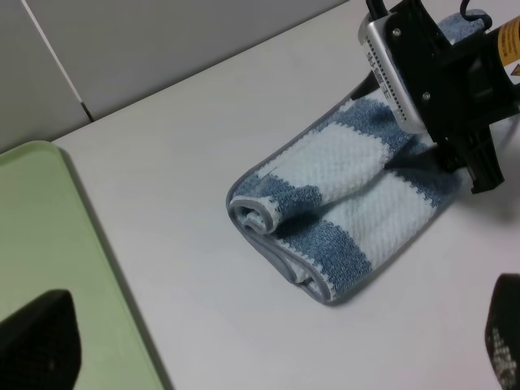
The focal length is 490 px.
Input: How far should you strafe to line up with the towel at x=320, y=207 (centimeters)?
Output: Roughly 5 cm right.
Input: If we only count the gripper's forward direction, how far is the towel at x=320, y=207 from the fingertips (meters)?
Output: Roughly 0.31 m.
